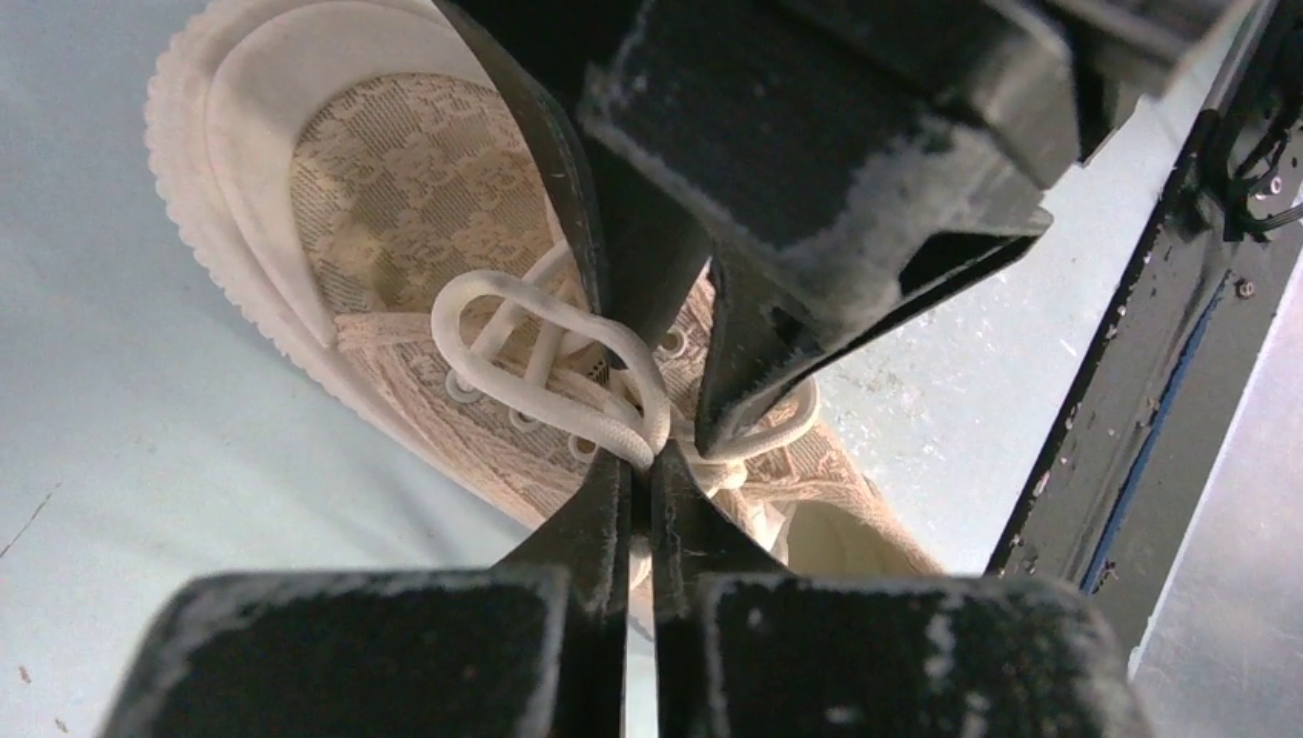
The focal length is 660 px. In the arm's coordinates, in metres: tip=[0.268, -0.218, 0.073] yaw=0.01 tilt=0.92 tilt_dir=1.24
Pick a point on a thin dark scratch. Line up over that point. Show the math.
Thin dark scratch: pixel (56, 485)
Spot straight below the gripper: (560, 418)
Error right in the image ≈ -0.127 m
Error up in the image ≈ -0.011 m
Image right, in the arm's axes = (cos(yaw), sin(yaw)) = (cos(0.01), sin(0.01)) = (1.000, 0.010)
Image up, in the arm's axes = (-sin(yaw), cos(yaw)) = (-0.010, 1.000)
Move = error right × image right + error up × image up = -0.127 × (1.000, 0.010) + (-0.011) × (-0.010, 1.000) = (-0.127, -0.012) m
New position = tip + move = (0.268, -0.218) + (-0.127, -0.012) = (0.141, -0.230) m
Distance to move = √((-0.127)² + (-0.012)²) = 0.128 m
Already lined up (within 0.02 m)? 0.128 ≥ 0.02, so no
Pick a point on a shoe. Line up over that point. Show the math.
Shoe: pixel (346, 165)
Spot straight below the gripper: (560, 418)
Error right in the image ≈ -0.061 m
Error up in the image ≈ 0.063 m
Image right, in the arm's axes = (cos(yaw), sin(yaw)) = (cos(0.01), sin(0.01)) = (1.000, 0.010)
Image up, in the arm's axes = (-sin(yaw), cos(yaw)) = (-0.010, 1.000)
Move = error right × image right + error up × image up = -0.061 × (1.000, 0.010) + 0.063 × (-0.010, 1.000) = (-0.062, 0.062) m
New position = tip + move = (0.268, -0.218) + (-0.062, 0.062) = (0.206, -0.156) m
Distance to move = √((-0.062)² + 0.062²) = 0.088 m
Already lined up (within 0.02 m)? 0.088 ≥ 0.02, so no
